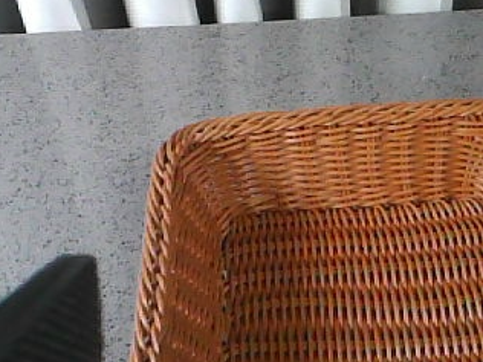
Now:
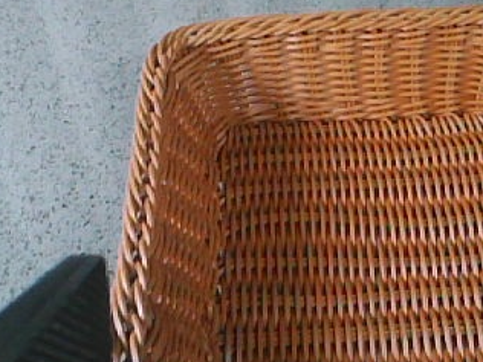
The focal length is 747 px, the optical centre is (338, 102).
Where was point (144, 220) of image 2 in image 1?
[155, 307]
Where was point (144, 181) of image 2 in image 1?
[155, 270]
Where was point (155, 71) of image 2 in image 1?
[164, 166]
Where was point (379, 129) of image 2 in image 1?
[373, 215]
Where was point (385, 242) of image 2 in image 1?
[381, 324]
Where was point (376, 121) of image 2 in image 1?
[370, 208]
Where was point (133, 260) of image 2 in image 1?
[145, 345]
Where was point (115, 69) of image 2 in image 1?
[126, 165]
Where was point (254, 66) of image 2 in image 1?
[255, 159]
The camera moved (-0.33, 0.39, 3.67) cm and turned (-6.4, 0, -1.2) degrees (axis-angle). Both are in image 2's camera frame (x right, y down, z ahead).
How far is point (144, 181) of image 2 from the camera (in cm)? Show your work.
In image 1: (155, 270)
Lens distortion: small
Without the rotation = (155, 270) rotated by (6.4, 0, 1.2) degrees = (156, 180)
Disparity in x = 156 - 144 = 12 px
Pixels from centre = 156 - 338 = -182 px
Depth = (focal length × move right - pixels from centre × move ahead) / disparity = (747 × (-0.33) - (-182) × 3.67) / 12 = (-246.51 - (-667.94)) / 12 = 421.43 / 12 = 35.1 cm
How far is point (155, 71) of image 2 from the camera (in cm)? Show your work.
In image 1: (164, 166)
Lens distortion: small
Without the rotation = (164, 166) rotated by (6.4, 0, 1.2) degrees = (164, 79)
Disparity in x = 164 - 155 = 9 px, too small to triangulate
Depth ≈ 40.5 cm
